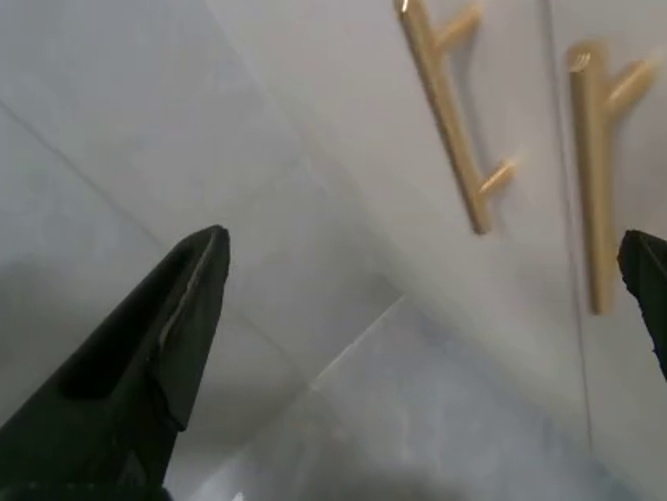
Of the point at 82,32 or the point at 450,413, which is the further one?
the point at 450,413

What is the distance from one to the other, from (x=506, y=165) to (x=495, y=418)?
0.614 metres

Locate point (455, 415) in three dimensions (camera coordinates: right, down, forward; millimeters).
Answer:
(201, 270, 837)

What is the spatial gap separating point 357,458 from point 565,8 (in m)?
0.816

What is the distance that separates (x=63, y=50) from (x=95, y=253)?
23.4cm

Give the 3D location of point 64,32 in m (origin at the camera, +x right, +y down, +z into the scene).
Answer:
(-0.259, -0.212, 0.538)

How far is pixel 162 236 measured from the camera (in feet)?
2.274

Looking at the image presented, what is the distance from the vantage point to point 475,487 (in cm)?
76.1

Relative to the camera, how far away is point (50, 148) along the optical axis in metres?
0.583

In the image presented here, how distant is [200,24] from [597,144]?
0.523 m

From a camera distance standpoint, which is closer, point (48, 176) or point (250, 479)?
point (48, 176)

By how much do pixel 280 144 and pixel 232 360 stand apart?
0.362 meters

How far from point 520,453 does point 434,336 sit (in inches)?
9.90

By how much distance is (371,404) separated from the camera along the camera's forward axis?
91.6cm

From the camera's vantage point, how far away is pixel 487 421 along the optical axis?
809 mm

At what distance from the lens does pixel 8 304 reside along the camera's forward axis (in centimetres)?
64.2

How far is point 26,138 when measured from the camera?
1.864 ft

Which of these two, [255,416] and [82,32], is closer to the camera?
[82,32]

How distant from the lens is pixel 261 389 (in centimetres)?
92.7

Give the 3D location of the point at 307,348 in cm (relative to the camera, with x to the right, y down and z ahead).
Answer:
(-4.2, 17.2, 93.4)

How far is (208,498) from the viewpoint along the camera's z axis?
0.974 meters
